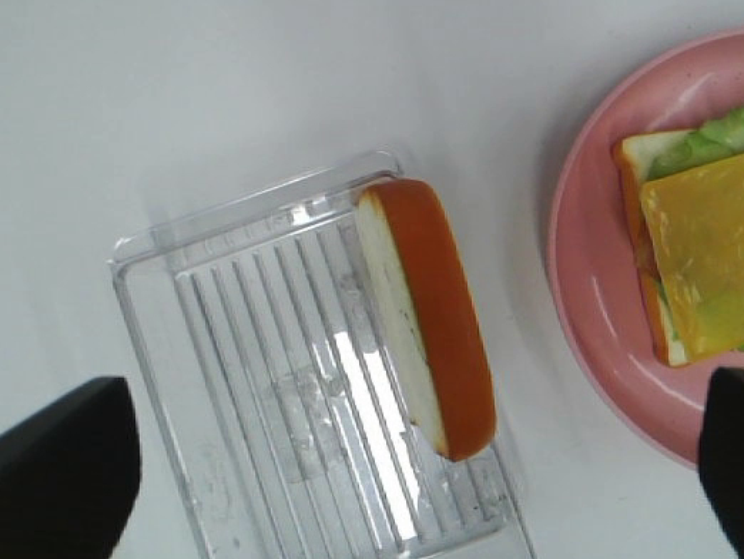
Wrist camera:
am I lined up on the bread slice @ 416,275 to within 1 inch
yes

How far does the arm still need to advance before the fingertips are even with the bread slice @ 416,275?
Along the tool axis, the bread slice @ 416,275 sits beyond the tool tip by 3.8 inches.

